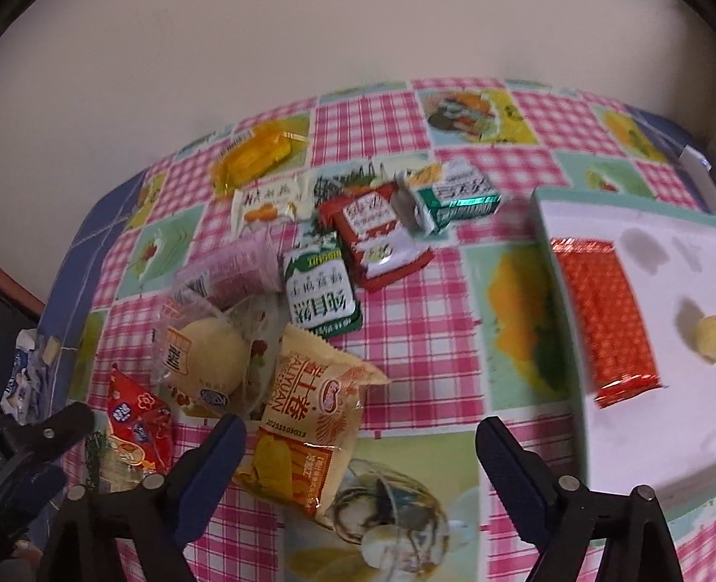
<question>Figure out whether the surface at (x=397, y=175) or the tan egg-roll packet at pixel (x=308, y=419) is nearer the camera.</question>
<answer>The tan egg-roll packet at pixel (x=308, y=419)</answer>
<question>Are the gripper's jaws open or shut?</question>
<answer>The gripper's jaws are open.</answer>
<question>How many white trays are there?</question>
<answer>One tray</answer>
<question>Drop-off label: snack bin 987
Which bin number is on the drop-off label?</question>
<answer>Bin 987</answer>
<question>Would you say the long red packet at pixel (x=604, y=318) sits under 300 mm away from the camera? True or false?</question>
<answer>True</answer>
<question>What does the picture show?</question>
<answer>Assorted wrapped snacks lie on a patterned table covering beside a white tray, with black gripper parts in the foreground.</answer>
